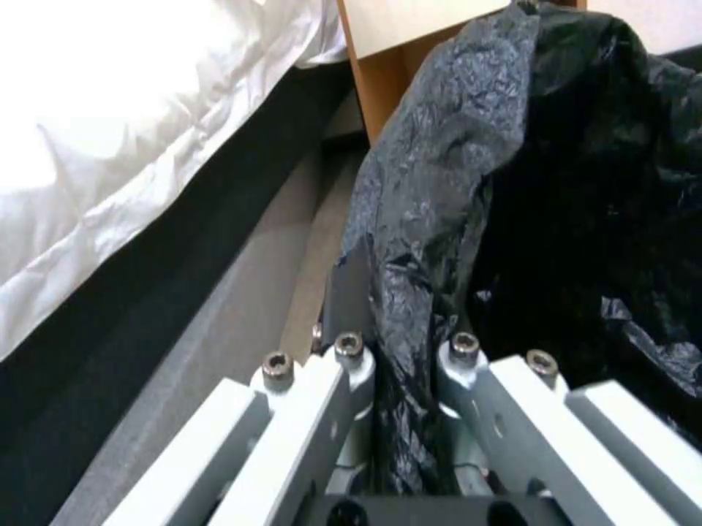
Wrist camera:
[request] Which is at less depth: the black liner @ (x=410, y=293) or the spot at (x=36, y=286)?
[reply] black liner @ (x=410, y=293)
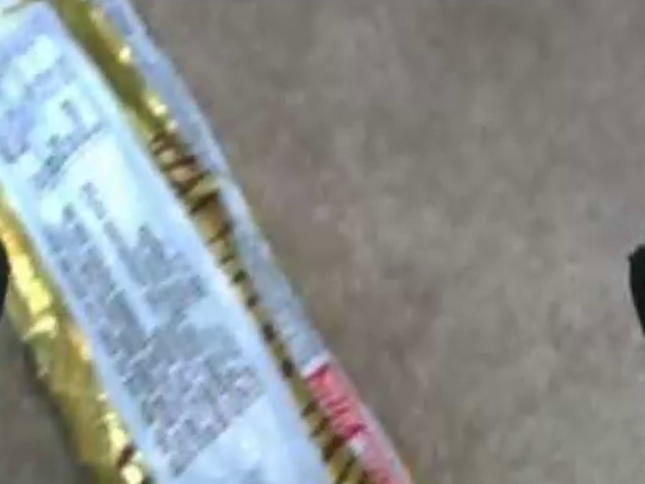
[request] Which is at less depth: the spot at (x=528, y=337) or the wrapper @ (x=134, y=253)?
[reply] wrapper @ (x=134, y=253)
